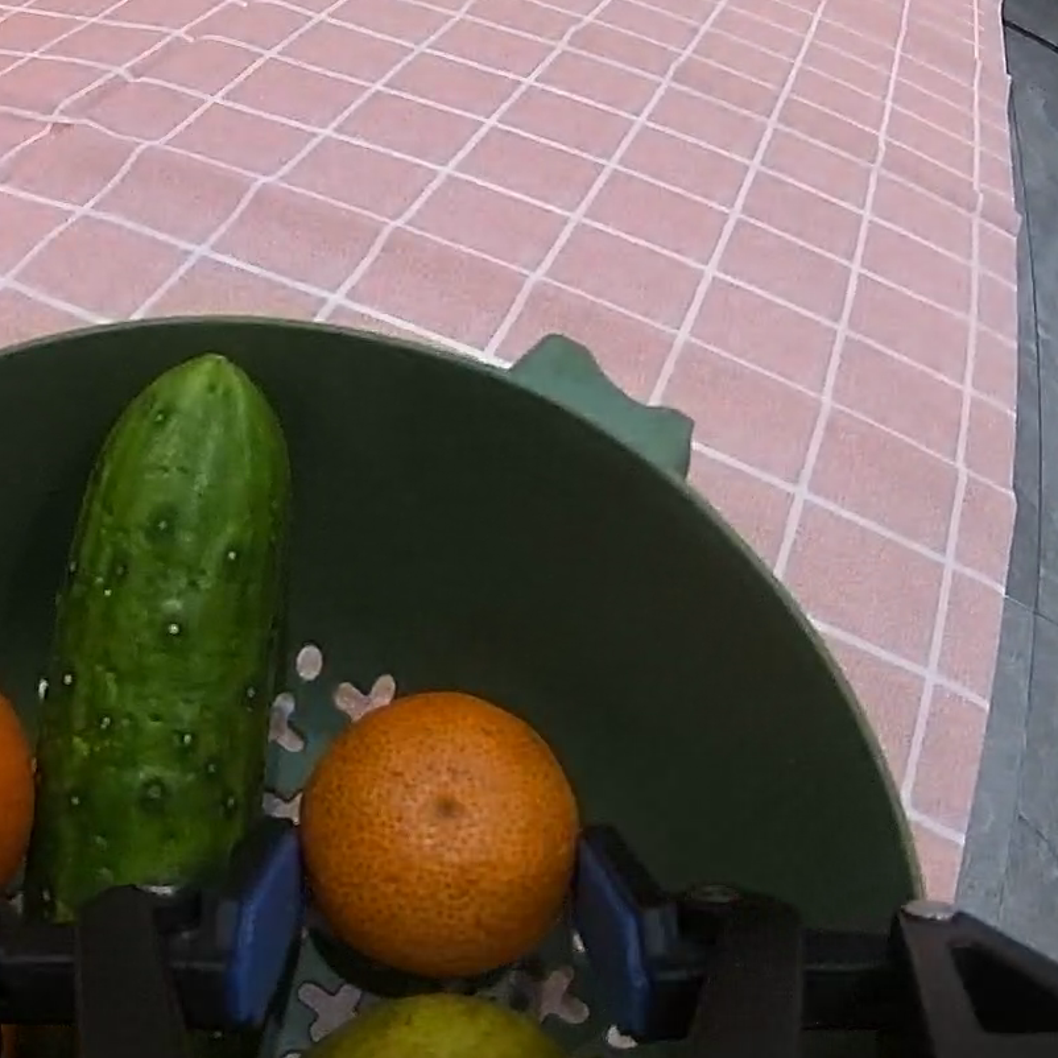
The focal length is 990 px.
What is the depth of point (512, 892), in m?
0.132
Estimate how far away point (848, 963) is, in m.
0.087
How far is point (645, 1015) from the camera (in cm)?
9.6
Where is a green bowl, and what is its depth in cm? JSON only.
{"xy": [482, 541], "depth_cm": 16.5}
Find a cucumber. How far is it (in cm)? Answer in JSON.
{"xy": [174, 595], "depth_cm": 13.7}
